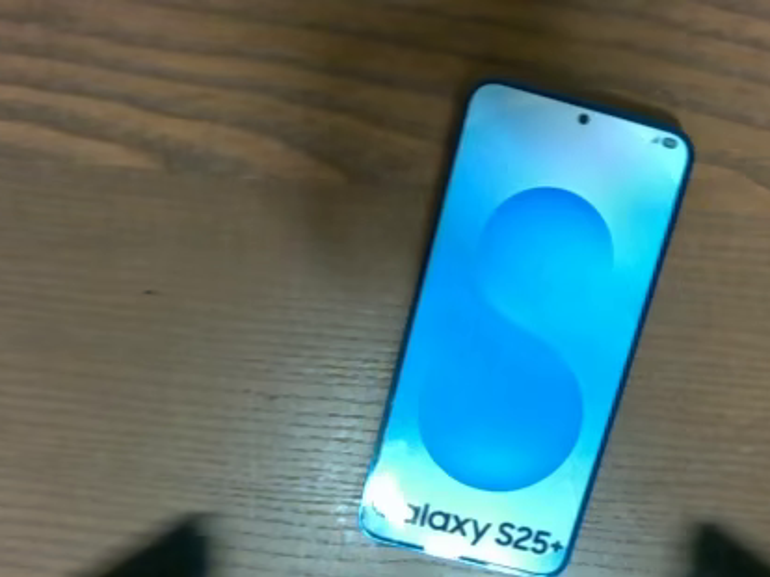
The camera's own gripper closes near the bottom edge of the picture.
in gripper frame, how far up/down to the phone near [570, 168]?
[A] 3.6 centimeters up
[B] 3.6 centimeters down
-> A
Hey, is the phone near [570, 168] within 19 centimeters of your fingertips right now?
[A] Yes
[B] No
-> A
